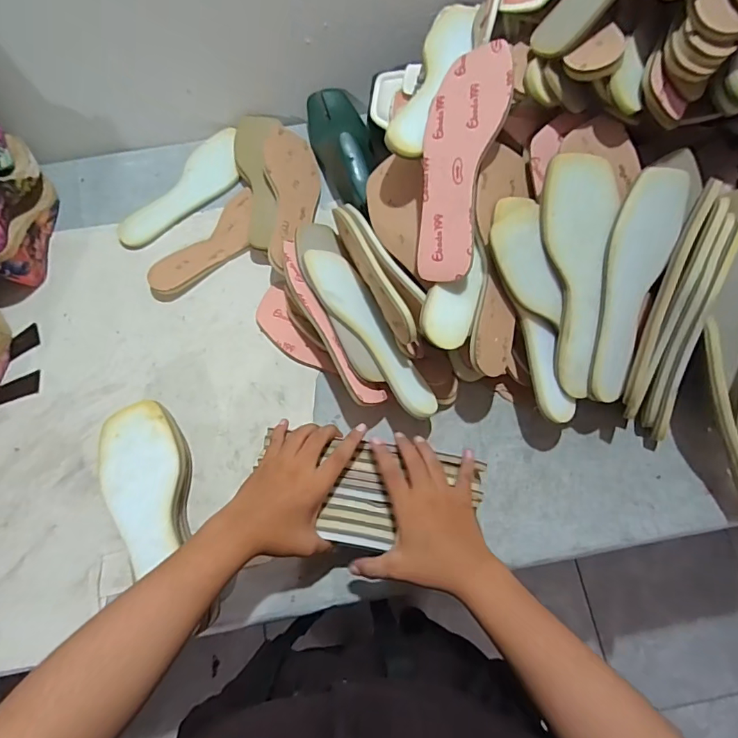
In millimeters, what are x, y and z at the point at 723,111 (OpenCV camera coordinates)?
(344, -250, 457)

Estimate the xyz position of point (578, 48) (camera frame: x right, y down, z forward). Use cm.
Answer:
(19.1, -29.2, 42.8)

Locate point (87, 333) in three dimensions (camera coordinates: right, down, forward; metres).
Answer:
(-0.372, -0.046, 0.621)

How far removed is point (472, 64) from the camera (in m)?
0.466

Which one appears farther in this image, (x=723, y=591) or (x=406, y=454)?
(x=723, y=591)

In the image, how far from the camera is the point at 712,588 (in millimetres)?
1141

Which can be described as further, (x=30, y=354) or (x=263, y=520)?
(x=30, y=354)

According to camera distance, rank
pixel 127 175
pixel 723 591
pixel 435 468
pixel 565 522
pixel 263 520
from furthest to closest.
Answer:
pixel 723 591 > pixel 127 175 > pixel 565 522 > pixel 435 468 > pixel 263 520

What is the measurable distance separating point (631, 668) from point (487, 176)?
123.8 cm

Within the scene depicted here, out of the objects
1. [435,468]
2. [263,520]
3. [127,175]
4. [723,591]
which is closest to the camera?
[263,520]

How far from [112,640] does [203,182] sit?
59.5 cm

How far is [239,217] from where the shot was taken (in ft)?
2.175

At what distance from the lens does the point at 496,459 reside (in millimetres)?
557

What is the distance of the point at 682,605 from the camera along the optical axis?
45.31 inches

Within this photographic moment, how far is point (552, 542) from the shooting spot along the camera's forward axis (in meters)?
0.514

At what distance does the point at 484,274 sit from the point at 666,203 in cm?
18.8

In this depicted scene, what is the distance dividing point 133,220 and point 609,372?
2.124 feet

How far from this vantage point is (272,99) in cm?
67.9

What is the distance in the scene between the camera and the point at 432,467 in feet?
1.538

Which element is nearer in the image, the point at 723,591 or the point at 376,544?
the point at 376,544

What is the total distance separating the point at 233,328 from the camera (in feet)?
2.017

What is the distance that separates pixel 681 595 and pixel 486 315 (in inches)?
43.86

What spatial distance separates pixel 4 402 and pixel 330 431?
1.439ft
